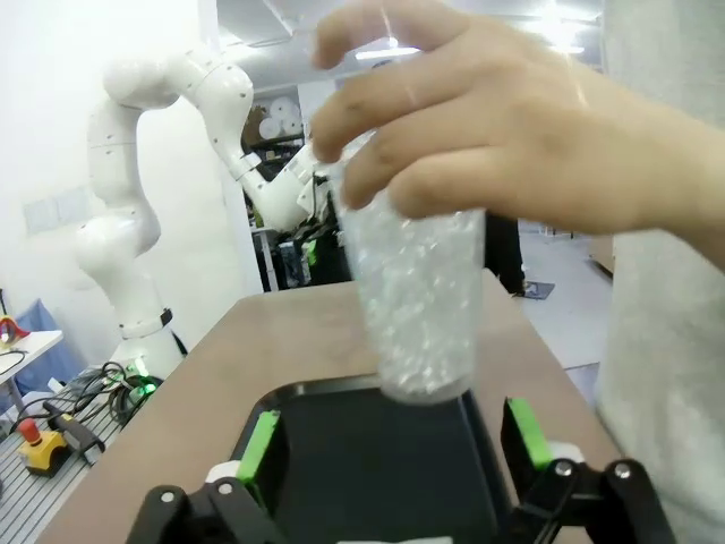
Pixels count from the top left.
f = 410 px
Please estimate how far the spot at (624, 207) lies from the spot at (475, 456). [m] Round it. Approx. 0.29 m
Please estimate how far the spot at (701, 273) lies from the spot at (189, 512). [m] Round it. Approx. 0.34 m
Please estimate how far the spot at (308, 459) lies from the spot at (532, 516). [m] Round it. Approx. 0.34 m
Say the depth of the spot at (701, 273). [m] Round it. Approx. 0.23 m
Checking: how far is the spot at (624, 207) from my camera right now? [m] Round it. Approx. 0.11 m
When you look at this picture and think about how far things are from the camera, which would you say is nearer, the spot at (475, 456) or the spot at (114, 294)? The spot at (475, 456)
Need depth of the spot at (532, 516) from the camera. [m] Round it. Approx. 0.07 m
Tell me the distance from the viewpoint to the spot at (189, 512). [m] Round it. Approx. 0.09 m
